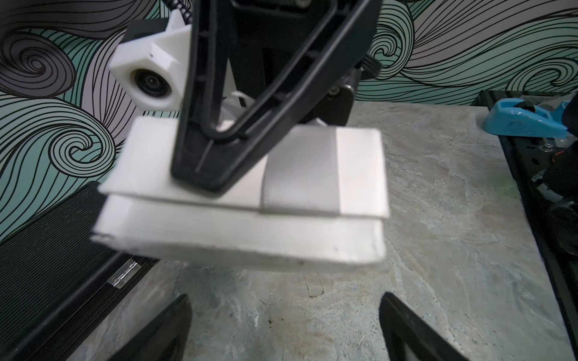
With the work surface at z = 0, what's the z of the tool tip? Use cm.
around 16.5cm

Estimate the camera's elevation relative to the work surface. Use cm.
around 26.7cm

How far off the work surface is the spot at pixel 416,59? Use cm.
around 6.7cm

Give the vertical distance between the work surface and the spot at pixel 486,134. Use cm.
around 0.0cm

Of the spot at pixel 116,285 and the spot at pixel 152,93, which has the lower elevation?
the spot at pixel 116,285

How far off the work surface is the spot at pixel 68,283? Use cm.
around 6.1cm

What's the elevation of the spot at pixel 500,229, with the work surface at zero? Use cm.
around 0.0cm

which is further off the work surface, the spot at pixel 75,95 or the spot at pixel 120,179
the spot at pixel 120,179

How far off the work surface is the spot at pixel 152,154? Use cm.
around 23.8cm

